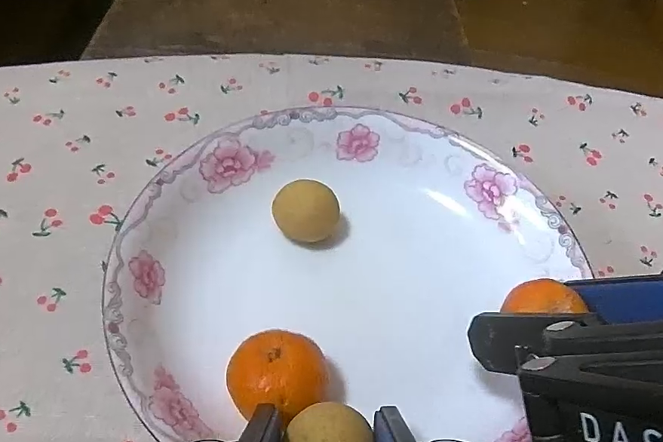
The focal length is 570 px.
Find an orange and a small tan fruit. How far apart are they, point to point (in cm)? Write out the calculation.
Orange: at (276, 372), depth ≈ 17.4 cm
Small tan fruit: at (305, 210), depth ≈ 22.6 cm
Difference across the image ≈ 5.8 cm
Depth difference = 22.6 − 17.4 = 5.2 cm
Straight-line distance = √(difference across the image² + depth difference²) = √(5.8² + 5.2²) = 7.8 cm
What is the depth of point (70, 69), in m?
0.308
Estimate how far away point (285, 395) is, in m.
0.172
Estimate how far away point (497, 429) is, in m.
0.193
